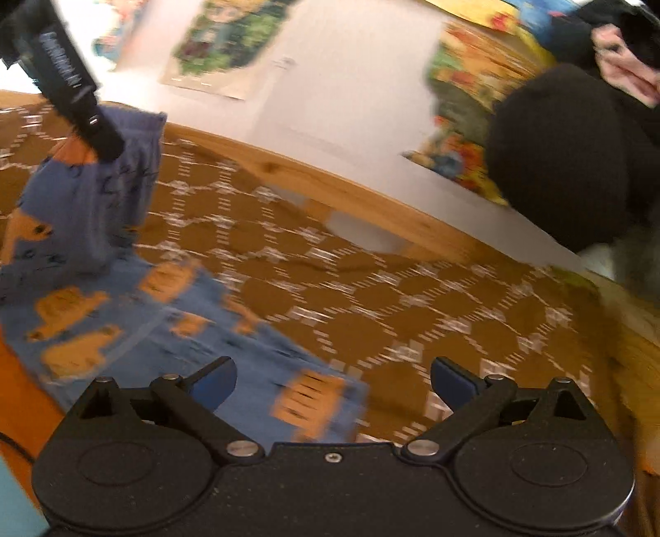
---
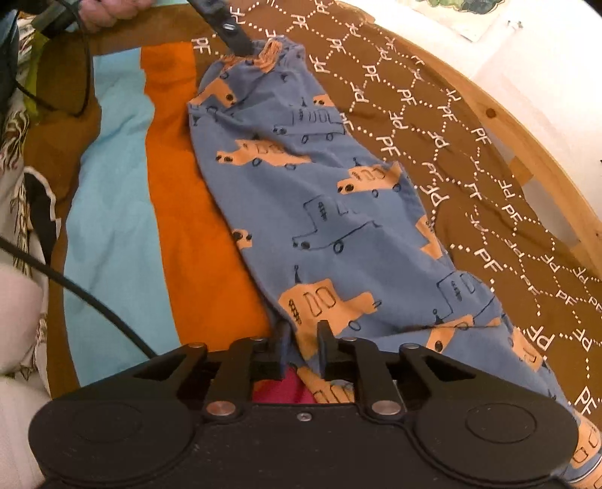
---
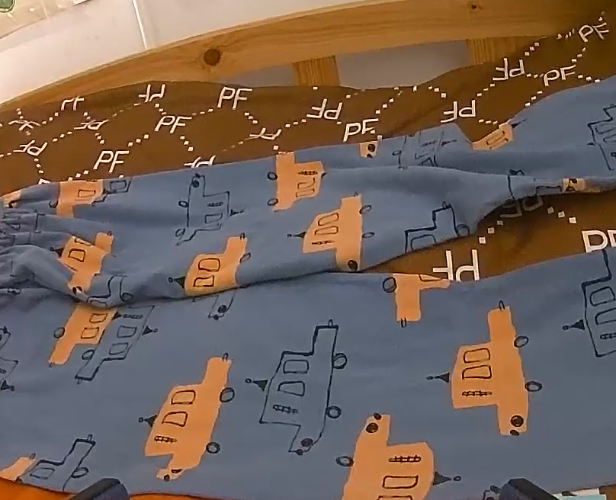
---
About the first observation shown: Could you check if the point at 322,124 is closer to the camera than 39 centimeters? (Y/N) N
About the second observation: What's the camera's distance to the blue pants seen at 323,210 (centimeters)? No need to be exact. roughly 21 centimeters
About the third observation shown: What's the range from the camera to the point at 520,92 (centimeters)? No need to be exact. roughly 47 centimeters
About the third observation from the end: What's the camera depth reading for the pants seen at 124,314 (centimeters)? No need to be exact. roughly 22 centimeters
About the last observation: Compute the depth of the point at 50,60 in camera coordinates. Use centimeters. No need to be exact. roughly 68 centimeters
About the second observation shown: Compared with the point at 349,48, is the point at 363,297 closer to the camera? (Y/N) Y
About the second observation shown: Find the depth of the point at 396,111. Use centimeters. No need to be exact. roughly 38 centimeters
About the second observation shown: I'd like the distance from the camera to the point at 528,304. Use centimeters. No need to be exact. roughly 22 centimeters
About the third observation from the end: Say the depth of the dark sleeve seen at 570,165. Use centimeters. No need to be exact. roughly 25 centimeters
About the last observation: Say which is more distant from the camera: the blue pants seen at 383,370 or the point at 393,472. the blue pants seen at 383,370
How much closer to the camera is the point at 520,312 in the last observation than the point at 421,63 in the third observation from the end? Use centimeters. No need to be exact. 17 centimeters
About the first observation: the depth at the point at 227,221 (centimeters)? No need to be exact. roughly 44 centimeters
